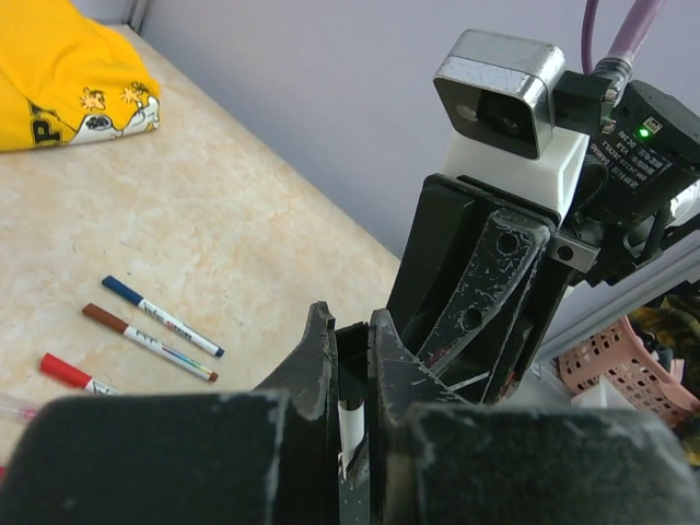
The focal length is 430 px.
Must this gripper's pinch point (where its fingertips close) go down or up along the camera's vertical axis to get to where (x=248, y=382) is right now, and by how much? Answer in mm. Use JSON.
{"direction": "down", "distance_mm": 110}

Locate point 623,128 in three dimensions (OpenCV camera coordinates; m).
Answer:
(0.126, -0.063, 0.199)

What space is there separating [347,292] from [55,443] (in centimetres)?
62.4

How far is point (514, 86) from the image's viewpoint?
0.466 feet

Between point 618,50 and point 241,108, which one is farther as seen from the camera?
point 241,108

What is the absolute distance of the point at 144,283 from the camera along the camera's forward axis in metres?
0.460

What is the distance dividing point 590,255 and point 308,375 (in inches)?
5.03

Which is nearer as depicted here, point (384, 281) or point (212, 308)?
point (212, 308)

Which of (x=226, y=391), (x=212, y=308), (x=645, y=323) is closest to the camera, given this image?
(x=226, y=391)

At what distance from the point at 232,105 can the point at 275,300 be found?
0.458 meters

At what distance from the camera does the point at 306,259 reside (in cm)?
64.8

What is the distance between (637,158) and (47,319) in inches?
18.08

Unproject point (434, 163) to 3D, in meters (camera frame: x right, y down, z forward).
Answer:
(0.138, -0.174, 0.744)

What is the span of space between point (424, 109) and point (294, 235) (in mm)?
301

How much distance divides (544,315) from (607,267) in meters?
0.118

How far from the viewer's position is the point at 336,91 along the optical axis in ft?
2.439

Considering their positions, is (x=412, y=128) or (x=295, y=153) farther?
(x=295, y=153)

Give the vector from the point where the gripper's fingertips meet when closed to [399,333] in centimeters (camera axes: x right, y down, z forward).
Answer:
(1.8, 1.1, 3.5)

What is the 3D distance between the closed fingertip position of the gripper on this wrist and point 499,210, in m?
0.071

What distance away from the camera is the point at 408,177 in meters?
0.770

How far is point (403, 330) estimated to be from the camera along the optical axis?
18.4 cm

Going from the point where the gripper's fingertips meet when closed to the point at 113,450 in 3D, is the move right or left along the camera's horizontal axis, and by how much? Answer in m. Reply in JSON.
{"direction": "left", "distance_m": 0.019}

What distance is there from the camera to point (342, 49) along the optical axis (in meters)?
0.709

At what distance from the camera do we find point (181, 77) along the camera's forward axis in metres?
0.762

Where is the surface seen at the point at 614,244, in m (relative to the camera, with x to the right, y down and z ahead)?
(0.159, -0.012, 0.261)

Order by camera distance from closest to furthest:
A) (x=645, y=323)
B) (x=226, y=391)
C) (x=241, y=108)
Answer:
(x=226, y=391) < (x=241, y=108) < (x=645, y=323)

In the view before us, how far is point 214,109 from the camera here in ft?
2.492
